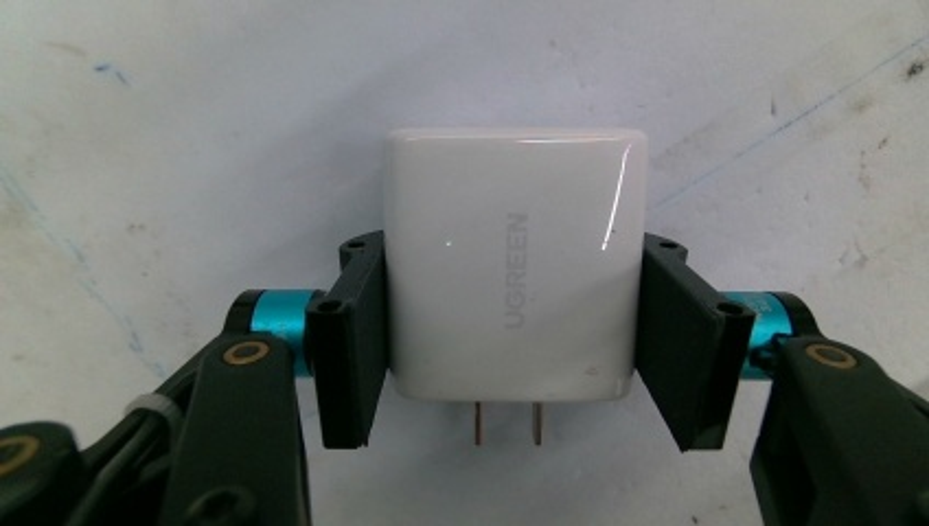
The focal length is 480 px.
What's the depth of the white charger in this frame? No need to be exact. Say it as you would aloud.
seven centimetres
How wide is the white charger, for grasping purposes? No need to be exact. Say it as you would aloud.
four centimetres
